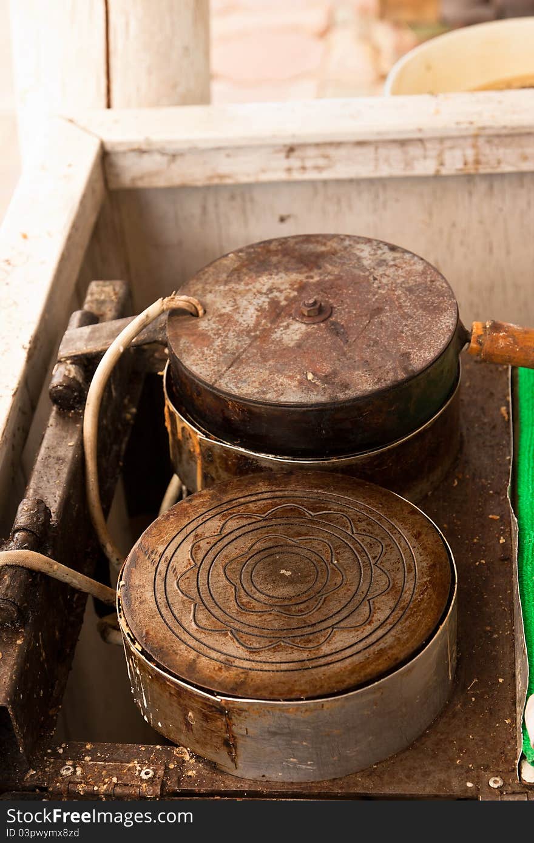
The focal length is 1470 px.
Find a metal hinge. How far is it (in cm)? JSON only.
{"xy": [106, 780], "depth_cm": 90.3}
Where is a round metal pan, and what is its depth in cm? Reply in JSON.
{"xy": [289, 624], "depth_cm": 88.5}
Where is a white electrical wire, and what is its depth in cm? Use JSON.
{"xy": [96, 407], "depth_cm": 104.4}
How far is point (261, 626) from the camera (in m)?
0.885
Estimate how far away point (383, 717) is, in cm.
87.3
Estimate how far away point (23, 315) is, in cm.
112.3
